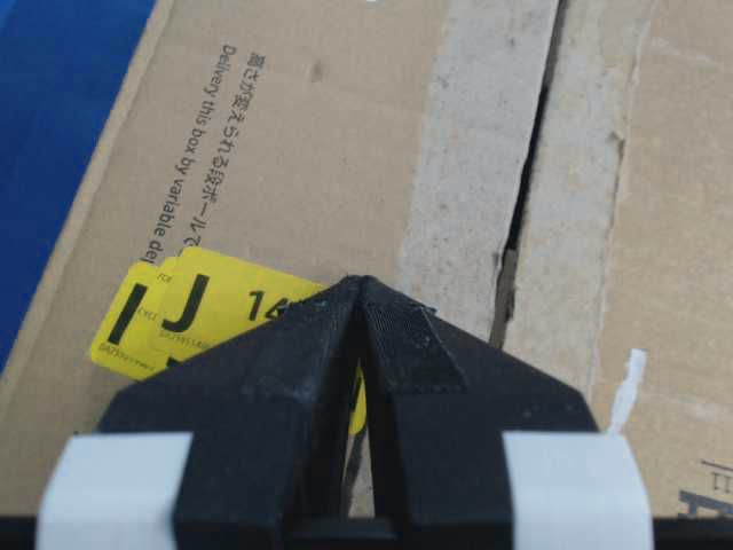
From the spot at column 695, row 309 to the yellow sticker at column 196, row 315 it is 116 mm.
From the spot at column 174, row 53 to the spot at column 460, row 517 it is 143 mm.
From the spot at column 244, row 109 to the spot at column 341, row 228 it is 37 mm.
From the spot at column 91, row 136 to the spot at column 178, row 460 it is 119 mm.
The photo places the yellow sticker at column 196, row 315 at a depth of 158 mm.
The range from the camera to the spot at column 695, row 309 is 173 mm.
